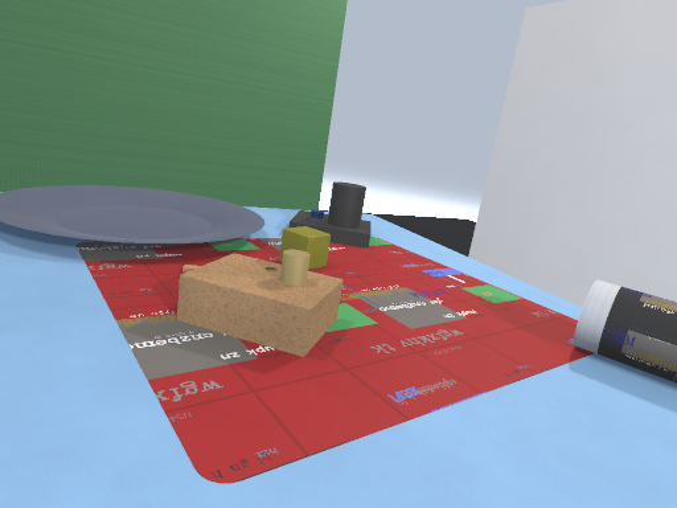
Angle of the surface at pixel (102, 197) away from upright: 75°
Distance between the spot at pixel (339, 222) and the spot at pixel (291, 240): 5 inches
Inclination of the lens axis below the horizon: 15°
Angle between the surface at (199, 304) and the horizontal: 90°
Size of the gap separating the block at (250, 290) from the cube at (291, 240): 3 inches
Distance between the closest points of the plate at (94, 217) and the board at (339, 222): 1 inch
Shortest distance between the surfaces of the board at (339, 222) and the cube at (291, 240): 3 inches
